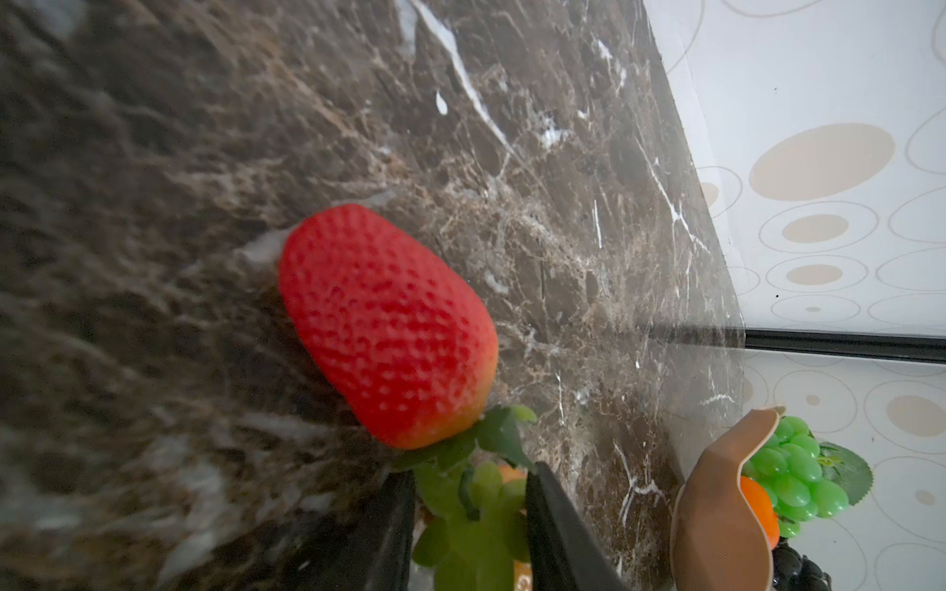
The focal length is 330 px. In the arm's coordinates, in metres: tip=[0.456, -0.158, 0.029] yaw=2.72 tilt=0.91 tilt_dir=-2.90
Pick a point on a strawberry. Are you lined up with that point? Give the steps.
Strawberry: pixel (383, 328)
Going straight down, the gripper lands at: (466, 486)
Gap right in the picture ~ -0.032 m
Gap up in the picture ~ 0.044 m
Picture right, in the arm's axes = (cos(yaw), sin(yaw)) = (cos(2.72), sin(2.72)) = (-0.912, 0.409)
Picture up, in the arm's axes = (-sin(yaw), cos(yaw)) = (-0.409, -0.912)
Move = gap right * picture right + gap up * picture up = -0.032 * (-0.912, 0.409) + 0.044 * (-0.409, -0.912) = (0.011, -0.053) m
New position = tip + move = (0.456, -0.158) + (0.011, -0.053) = (0.467, -0.211) m
Distance to move = sqrt(0.011**2 + (-0.053)**2) = 0.054 m
Lined up (within 0.02 m)? 0.054 >= 0.02, so no
